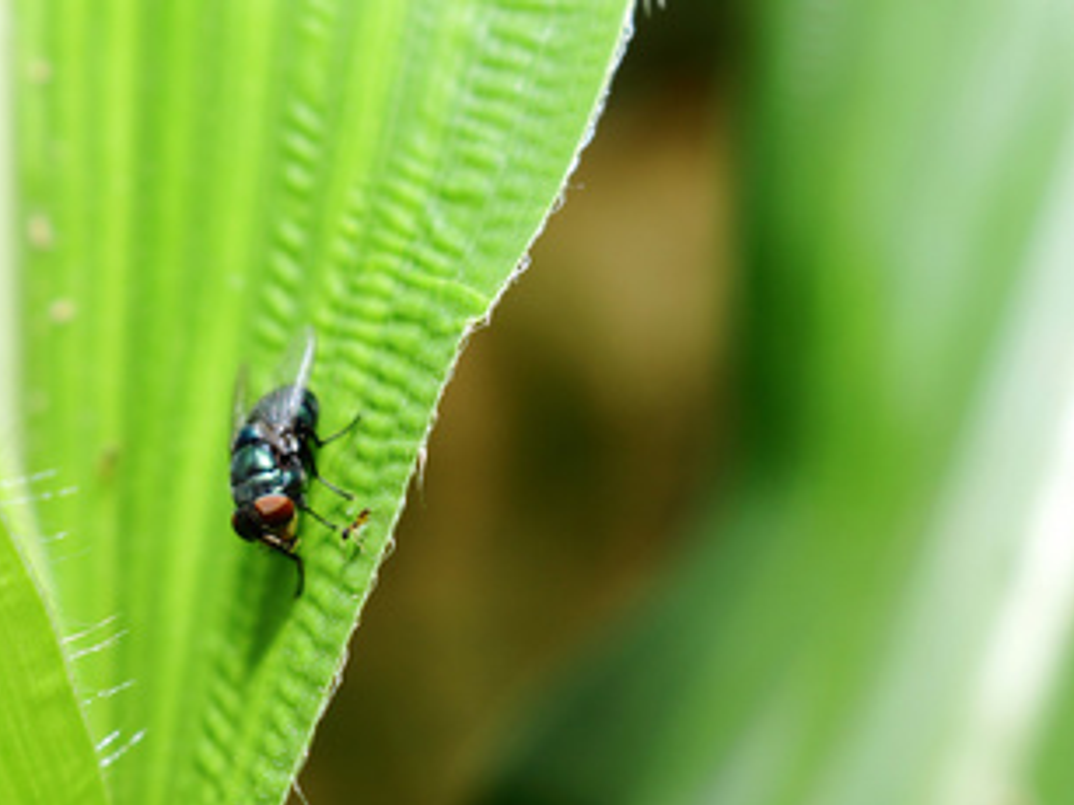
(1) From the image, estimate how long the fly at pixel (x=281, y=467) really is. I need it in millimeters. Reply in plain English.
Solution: The estimated length of the fly at pixel (x=281, y=467) is 10mm.
